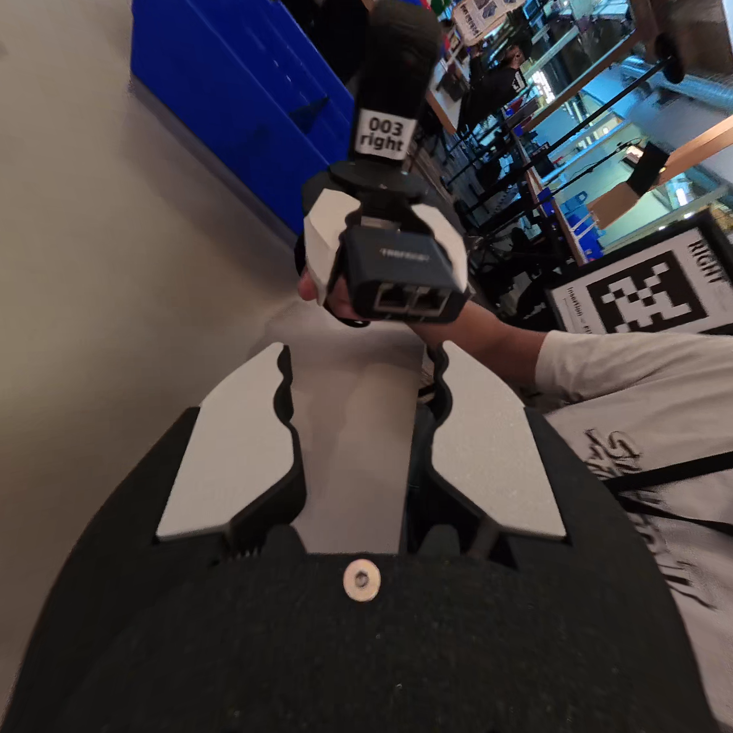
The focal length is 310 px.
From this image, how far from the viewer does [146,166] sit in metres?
0.294

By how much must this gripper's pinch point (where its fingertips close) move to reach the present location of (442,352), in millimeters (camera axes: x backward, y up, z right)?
(28, -4, 30)

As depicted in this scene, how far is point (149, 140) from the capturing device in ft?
1.001

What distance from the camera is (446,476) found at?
0.070 metres

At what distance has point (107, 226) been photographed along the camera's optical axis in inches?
9.79

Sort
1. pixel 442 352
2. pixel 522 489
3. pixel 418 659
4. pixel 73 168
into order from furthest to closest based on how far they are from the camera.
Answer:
1. pixel 73 168
2. pixel 442 352
3. pixel 522 489
4. pixel 418 659

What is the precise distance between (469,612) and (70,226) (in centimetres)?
33.3

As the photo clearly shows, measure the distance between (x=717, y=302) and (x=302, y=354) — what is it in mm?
765

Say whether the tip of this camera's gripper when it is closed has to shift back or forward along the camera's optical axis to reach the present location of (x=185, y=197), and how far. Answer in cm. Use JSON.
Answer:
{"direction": "forward", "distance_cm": 16.8}

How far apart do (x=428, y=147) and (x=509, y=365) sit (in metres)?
4.341

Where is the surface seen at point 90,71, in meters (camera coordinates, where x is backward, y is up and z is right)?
(-0.289, 0.277, -0.259)

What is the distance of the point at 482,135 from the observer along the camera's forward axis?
4461mm

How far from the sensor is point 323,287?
15.0 centimetres

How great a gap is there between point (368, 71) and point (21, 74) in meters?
0.289

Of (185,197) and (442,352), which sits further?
(185,197)

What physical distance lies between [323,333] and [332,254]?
225mm

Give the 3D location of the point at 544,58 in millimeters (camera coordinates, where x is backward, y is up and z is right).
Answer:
(-4520, 4531, 2617)

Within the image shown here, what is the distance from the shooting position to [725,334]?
0.560m

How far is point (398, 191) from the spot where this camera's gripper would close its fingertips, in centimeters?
13.2

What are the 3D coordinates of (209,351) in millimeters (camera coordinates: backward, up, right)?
(-269, 13, -138)

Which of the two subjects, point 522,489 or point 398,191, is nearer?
point 522,489

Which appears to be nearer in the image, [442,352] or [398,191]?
[442,352]

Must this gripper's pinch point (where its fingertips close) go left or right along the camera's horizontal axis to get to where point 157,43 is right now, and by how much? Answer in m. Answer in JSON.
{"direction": "left", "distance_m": 0.197}

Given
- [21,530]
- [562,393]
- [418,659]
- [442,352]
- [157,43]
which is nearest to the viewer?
[418,659]

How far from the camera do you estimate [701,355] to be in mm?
357

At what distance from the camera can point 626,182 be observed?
1994 mm

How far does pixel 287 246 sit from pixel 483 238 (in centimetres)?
331.4
